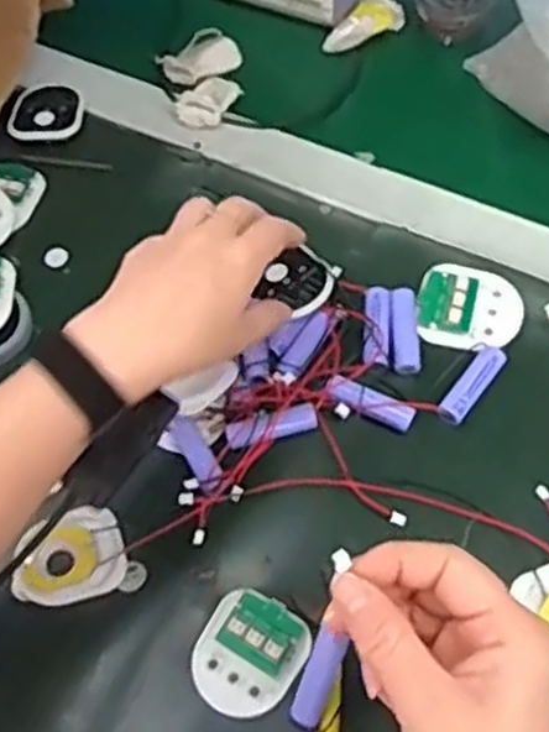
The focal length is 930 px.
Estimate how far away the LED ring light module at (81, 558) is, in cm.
49.6
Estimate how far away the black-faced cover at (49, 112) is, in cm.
64.9
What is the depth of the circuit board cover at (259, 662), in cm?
45.7
